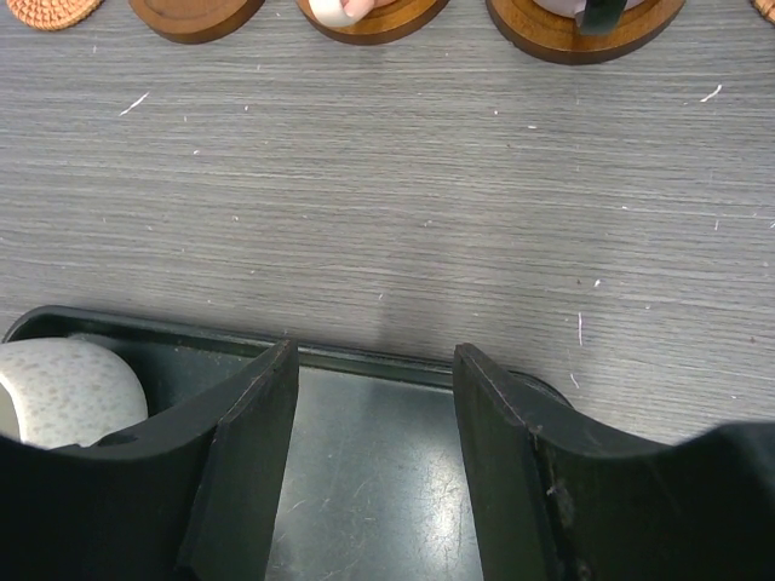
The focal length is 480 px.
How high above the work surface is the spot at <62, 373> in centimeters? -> 6.3 cm
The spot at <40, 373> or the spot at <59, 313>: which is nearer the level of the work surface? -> the spot at <59, 313>
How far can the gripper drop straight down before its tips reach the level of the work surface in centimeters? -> 11.1 cm
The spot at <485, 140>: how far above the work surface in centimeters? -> 0.0 cm
